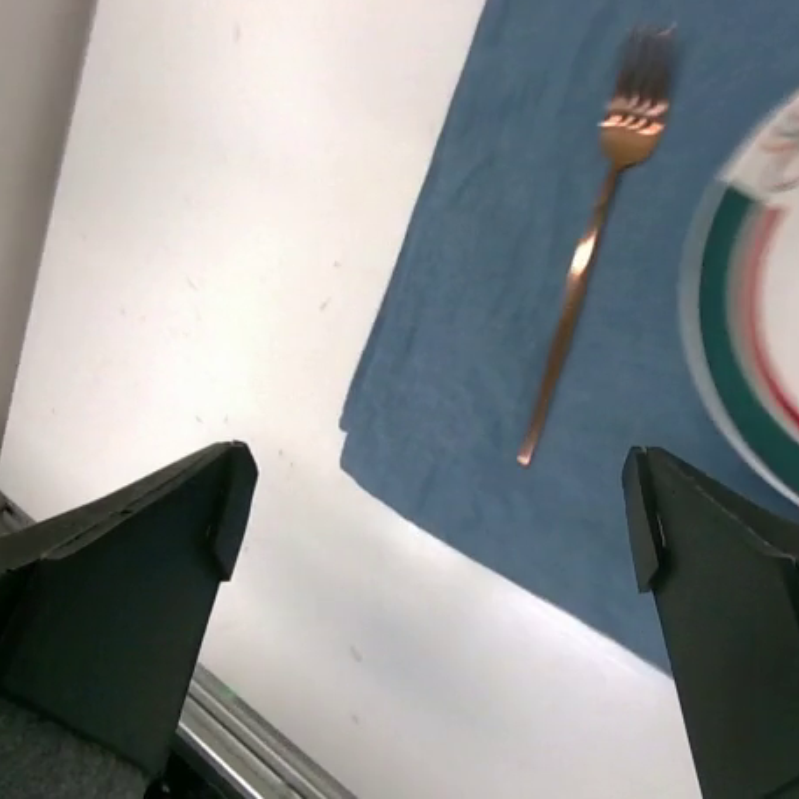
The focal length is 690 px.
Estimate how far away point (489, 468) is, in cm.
35.2
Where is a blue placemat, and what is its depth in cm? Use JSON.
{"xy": [452, 361], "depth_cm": 36.3}
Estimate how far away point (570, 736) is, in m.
0.347
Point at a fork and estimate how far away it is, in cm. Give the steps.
Position in the image: (635, 116)
Edge pixels: (522, 465), (663, 30)
Apparent size = √((663 − 522)² + (465 − 30)²) = 457 px
Real size ≈ 21.2 cm
Depth = focal length × real size ÷ apparent size = 690 × 21.2 ÷ 457 = 32.0 cm
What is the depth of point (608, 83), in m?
0.320
